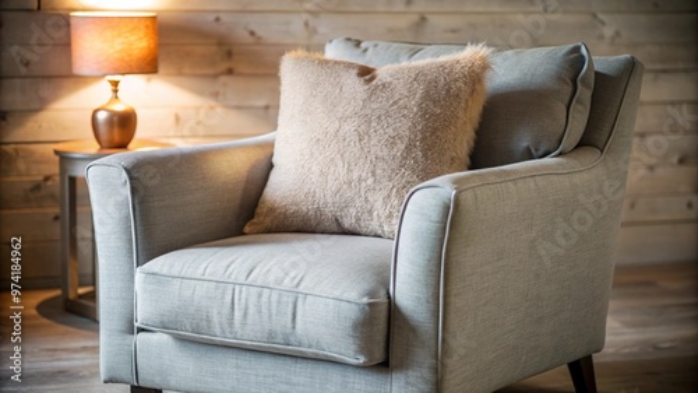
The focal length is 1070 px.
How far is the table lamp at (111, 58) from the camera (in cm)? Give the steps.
Opposite edges: (113, 12), (113, 149)
Real span ≈ 39.2 cm
Apparent span = 149 − 12 = 137 px
Distance = focal length × real span ÷ apparent span = 1070 × 39.2 ÷ 137 = 306.2 cm
